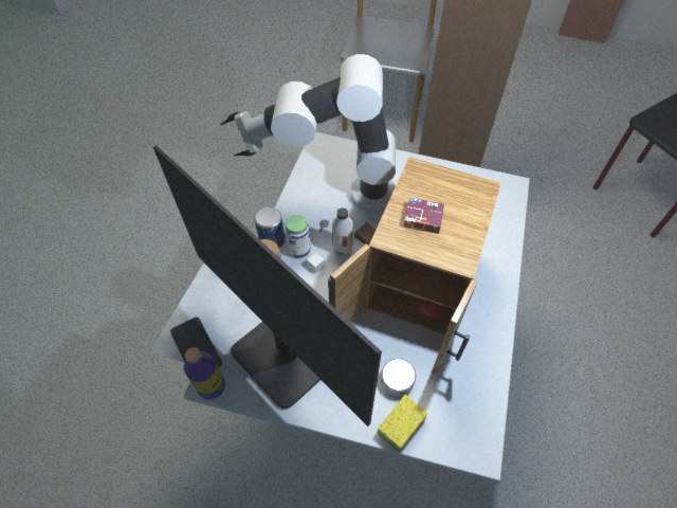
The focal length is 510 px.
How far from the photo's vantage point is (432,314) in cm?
128.7

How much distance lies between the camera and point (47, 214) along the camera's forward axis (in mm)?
2524

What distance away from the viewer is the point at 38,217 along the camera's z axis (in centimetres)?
251.3

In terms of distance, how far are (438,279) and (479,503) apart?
3.317 ft

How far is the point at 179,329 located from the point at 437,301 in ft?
2.139

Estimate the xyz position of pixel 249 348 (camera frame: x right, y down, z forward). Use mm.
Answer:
(-220, 235, 1281)

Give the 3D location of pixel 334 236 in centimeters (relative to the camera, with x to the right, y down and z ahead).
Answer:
(-0.9, -4.8, 138.3)

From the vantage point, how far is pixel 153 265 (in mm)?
2354

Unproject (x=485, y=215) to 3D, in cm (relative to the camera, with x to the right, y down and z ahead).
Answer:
(34.6, -9.1, 116.9)

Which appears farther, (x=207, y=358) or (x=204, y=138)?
(x=204, y=138)

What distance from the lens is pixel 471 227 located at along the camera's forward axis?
3.770 feet

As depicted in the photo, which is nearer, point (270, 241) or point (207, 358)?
point (207, 358)

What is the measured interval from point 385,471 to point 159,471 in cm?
80.3

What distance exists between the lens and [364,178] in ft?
4.685

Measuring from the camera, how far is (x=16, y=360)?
210.2cm

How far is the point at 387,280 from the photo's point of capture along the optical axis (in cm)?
122.9

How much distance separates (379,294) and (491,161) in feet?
5.474

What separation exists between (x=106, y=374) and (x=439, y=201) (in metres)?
1.555

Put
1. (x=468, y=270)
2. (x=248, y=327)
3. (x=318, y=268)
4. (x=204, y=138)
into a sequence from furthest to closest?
(x=204, y=138) > (x=318, y=268) > (x=248, y=327) > (x=468, y=270)

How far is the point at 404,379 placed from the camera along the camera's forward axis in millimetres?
1202

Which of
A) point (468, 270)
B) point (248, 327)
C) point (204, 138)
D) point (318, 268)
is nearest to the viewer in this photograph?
point (468, 270)

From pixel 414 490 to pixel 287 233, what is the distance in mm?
1075
